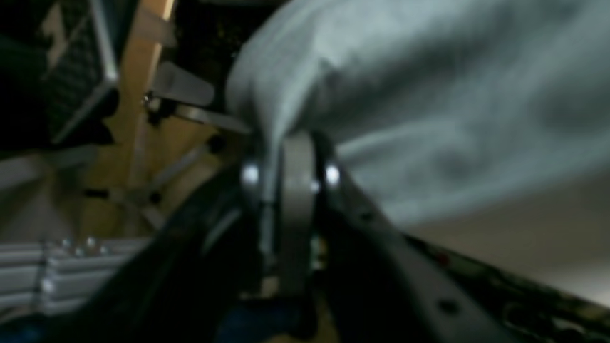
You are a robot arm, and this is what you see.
Q: From the camera's point of view, how much farther is the point at 214,45 than the point at 297,222? Give it in millimetres. Return JSON.
A: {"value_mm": 902}
Q: Tell me the distance between the point at 228,188 and the point at 297,222. Give it in millimetres. Return JSON.
A: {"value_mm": 19}
Q: How much further away from here is the point at 74,80 than the point at 228,188? Give it in millimetres. Return JSON.
A: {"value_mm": 263}
Q: Work out how far the point at 28,266 is from the camera's viewpoint. Give it in millimetres. Return JSON.
A: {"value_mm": 385}
